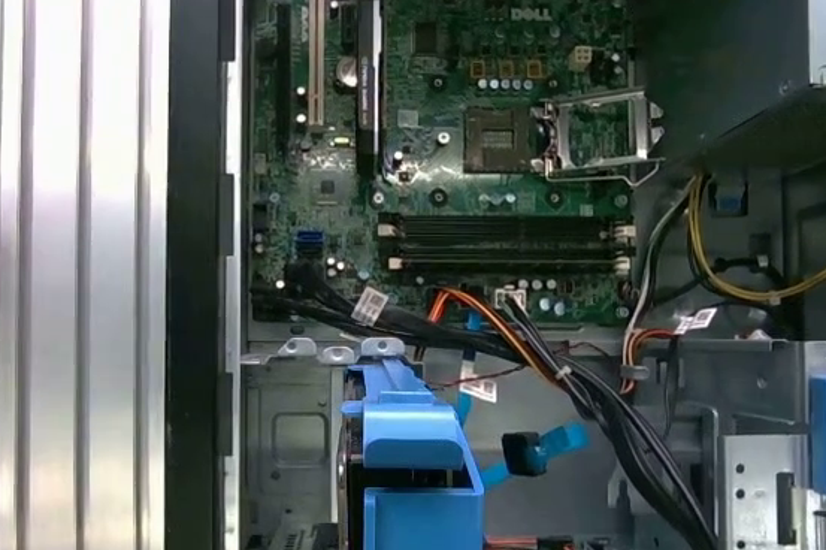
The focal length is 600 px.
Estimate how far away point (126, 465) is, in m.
0.395
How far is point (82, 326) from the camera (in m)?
0.397
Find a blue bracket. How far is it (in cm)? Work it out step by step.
Position in the image: (421, 532)
Edge pixels: (364, 505), (483, 495)
Size in pixels = √((483 − 364)² + (505 − 495)²) = 119 px
Actual size ≈ 2.2 cm
Depth = focal length × actual size / size in pixels = 600 × 2.2 / 119 = 11.1 cm
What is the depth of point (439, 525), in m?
0.106
